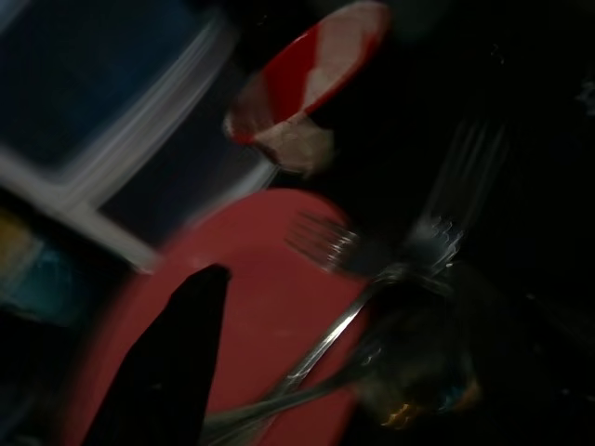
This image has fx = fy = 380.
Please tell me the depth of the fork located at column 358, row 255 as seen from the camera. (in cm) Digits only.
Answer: 20.2
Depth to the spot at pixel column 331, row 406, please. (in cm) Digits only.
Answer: 15.2
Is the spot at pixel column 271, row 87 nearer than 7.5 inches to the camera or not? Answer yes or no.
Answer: no
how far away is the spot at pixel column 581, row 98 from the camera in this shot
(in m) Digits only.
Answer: 0.198
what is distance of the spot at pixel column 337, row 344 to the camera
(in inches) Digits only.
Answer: 6.7
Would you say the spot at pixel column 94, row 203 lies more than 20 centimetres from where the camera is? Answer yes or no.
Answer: yes
